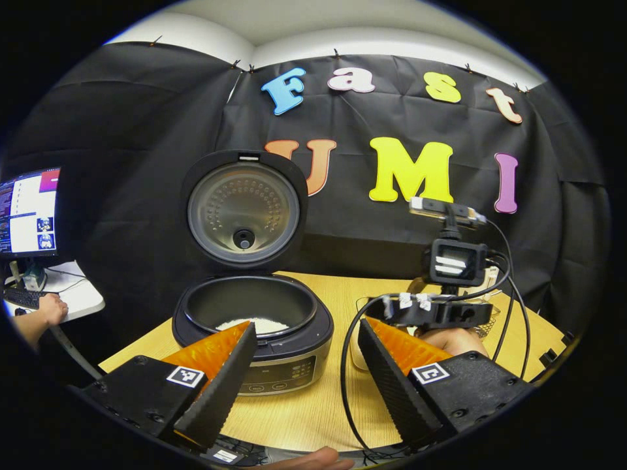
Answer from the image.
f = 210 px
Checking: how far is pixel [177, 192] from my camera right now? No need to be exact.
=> 72 cm
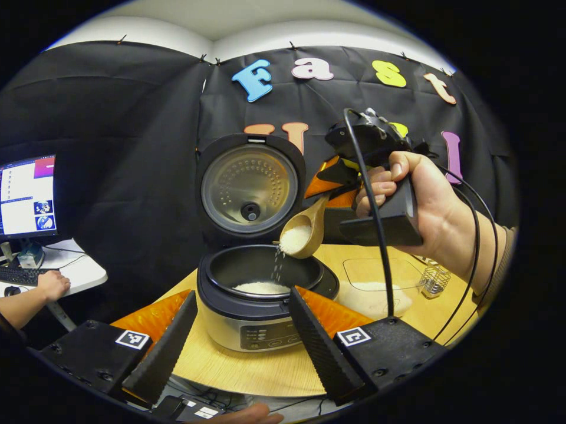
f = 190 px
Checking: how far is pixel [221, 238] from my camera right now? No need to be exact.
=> 33 cm
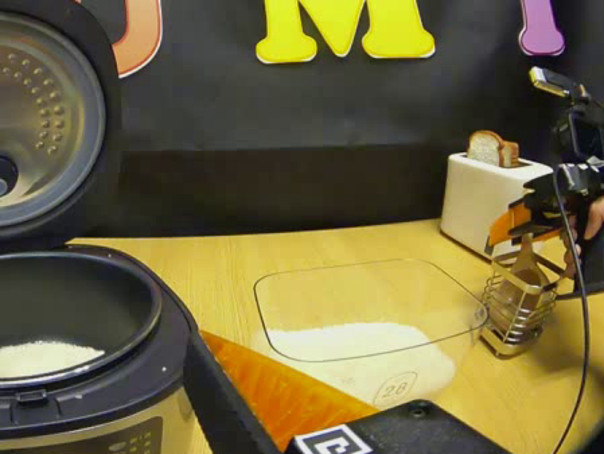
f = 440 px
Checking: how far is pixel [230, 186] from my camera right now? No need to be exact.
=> 73 cm
